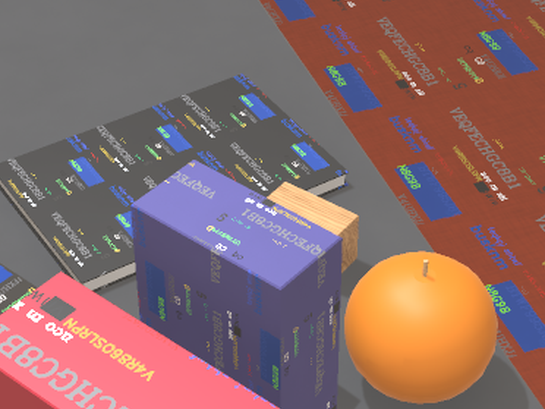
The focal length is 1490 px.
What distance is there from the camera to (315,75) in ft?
8.399

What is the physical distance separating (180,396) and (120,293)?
10.49 inches

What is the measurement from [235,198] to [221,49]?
1.373ft

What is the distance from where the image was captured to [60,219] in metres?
0.920

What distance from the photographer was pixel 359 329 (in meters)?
0.787

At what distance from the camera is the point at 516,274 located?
7.136 ft

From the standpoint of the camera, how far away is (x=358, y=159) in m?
0.983

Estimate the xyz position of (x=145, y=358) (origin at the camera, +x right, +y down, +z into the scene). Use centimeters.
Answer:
(-5.4, 6.6, 64.3)

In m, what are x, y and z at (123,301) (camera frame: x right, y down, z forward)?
(-0.088, 0.057, 0.881)

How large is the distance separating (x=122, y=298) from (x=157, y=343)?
23.7cm

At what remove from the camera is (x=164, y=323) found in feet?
2.327

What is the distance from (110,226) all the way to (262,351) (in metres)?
0.271

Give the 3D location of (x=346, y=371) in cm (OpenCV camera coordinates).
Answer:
(4.1, 9.3, 83.7)

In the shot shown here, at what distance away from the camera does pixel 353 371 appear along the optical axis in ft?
2.746

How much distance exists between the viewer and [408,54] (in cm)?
260.6

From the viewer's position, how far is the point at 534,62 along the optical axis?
2587 millimetres

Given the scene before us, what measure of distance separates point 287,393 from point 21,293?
0.241 m
